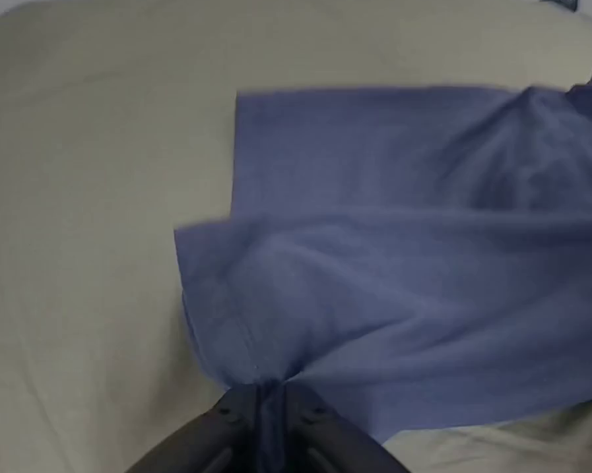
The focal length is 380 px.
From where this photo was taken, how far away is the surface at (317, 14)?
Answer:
52.0cm
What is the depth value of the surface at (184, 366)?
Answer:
19.7cm
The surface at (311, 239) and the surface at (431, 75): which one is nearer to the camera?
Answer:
the surface at (311, 239)
